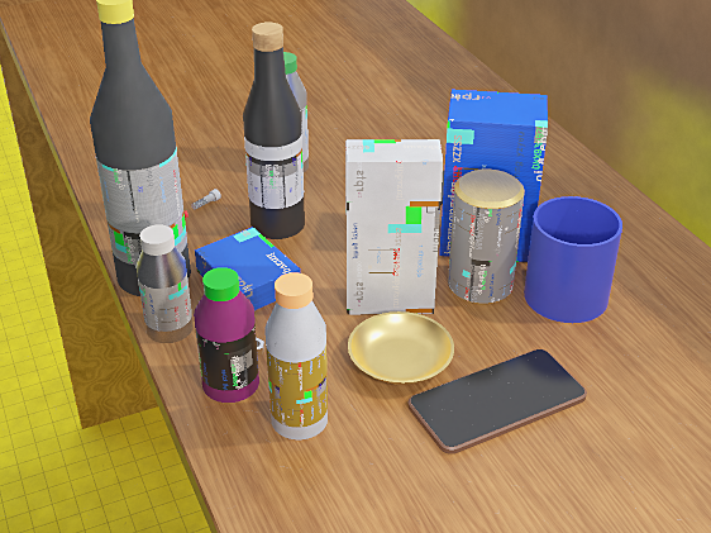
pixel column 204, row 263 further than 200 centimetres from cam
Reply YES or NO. NO
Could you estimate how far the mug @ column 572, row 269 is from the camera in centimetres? ~97.6 centimetres
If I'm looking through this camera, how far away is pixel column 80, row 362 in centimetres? ~208.1 centimetres
